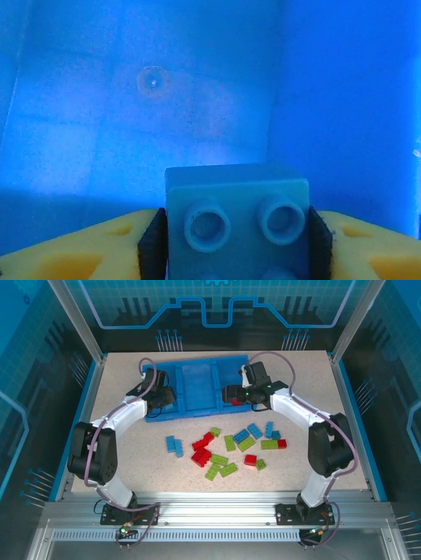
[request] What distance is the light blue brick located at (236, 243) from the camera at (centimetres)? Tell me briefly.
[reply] Roughly 9 centimetres.
